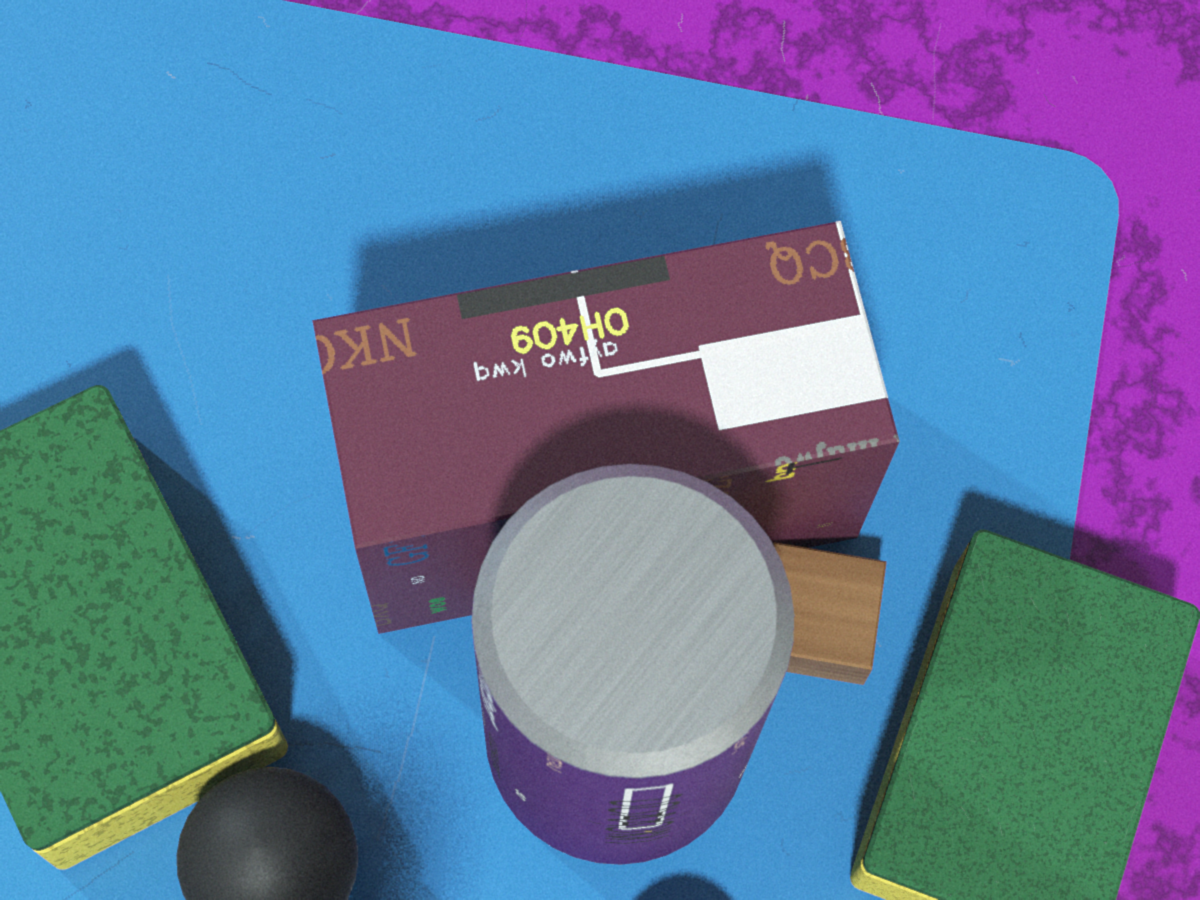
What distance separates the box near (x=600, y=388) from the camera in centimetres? About 53.5 cm.
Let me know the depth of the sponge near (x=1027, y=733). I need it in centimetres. About 56.0 cm.
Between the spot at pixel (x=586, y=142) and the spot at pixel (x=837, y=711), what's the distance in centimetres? About 17.1 cm.
